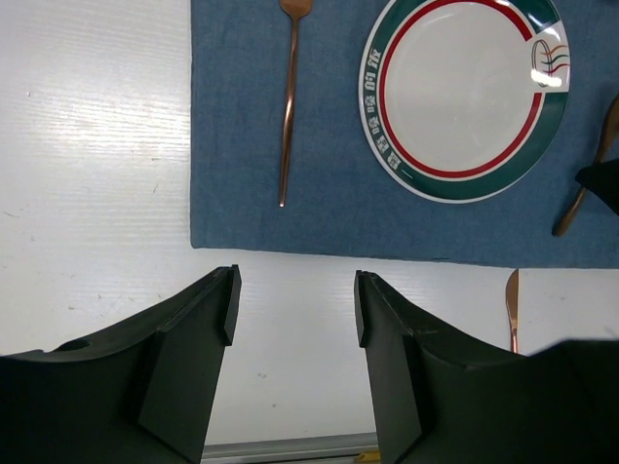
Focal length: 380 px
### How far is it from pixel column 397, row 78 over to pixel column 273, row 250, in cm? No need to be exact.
approx. 19 centimeters

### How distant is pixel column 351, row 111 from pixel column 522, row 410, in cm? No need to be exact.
approx. 32 centimeters

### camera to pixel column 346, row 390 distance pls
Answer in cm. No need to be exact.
approx. 41 centimeters

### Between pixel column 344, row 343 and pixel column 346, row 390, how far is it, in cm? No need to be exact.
approx. 6 centimeters

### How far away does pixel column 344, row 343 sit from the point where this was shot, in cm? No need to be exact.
approx. 40 centimeters

